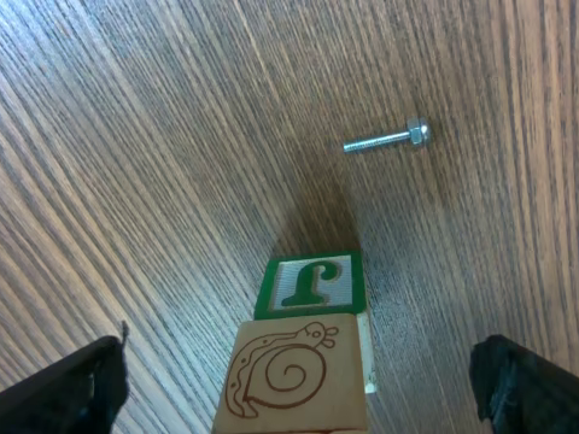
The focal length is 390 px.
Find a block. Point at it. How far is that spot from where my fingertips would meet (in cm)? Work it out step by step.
Where the fingertips would meet: pixel (301, 356), depth: about 9.5 cm
Block: pixel (293, 391), depth: about 7.8 cm
Ahead = object depth - fingertip depth = 7.8 - 9.5 = -1.7 cm
Right of the fingertips: about -0.1 cm
Down from the fingertips: about 0.1 cm
Distance = sqrt(ahead^2 + right^2 + down^2) = sqrt((-1.7)^2 + (-0.1)^2 + 0.1^2) = 1.7 cm
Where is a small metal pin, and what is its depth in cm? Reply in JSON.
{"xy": [416, 134], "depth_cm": 9.9}
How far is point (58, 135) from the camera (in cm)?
11.1
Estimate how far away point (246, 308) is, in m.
0.137
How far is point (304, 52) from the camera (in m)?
0.097
